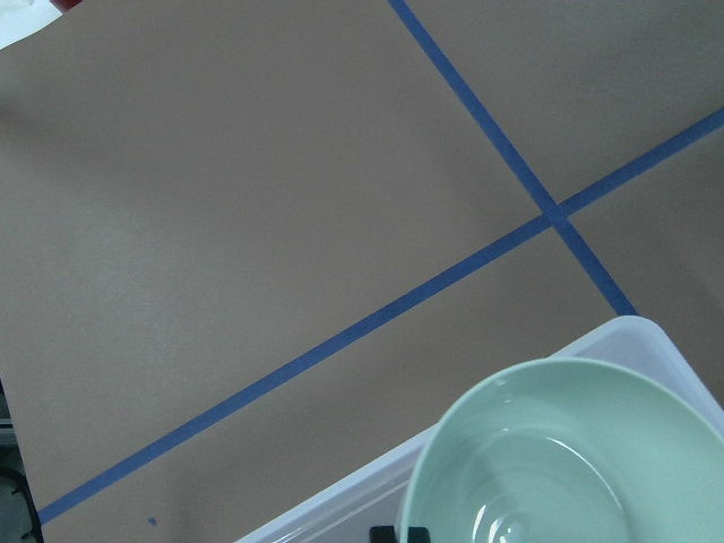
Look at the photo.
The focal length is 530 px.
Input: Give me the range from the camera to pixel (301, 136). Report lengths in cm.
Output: 38.5 centimetres
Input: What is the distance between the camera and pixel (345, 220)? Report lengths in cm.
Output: 36.0 centimetres
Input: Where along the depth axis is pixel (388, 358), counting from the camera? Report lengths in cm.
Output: 32.8 centimetres
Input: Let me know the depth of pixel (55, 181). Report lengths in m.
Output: 0.427 metres
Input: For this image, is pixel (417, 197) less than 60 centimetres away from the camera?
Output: yes
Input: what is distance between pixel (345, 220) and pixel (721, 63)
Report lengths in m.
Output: 0.257 metres
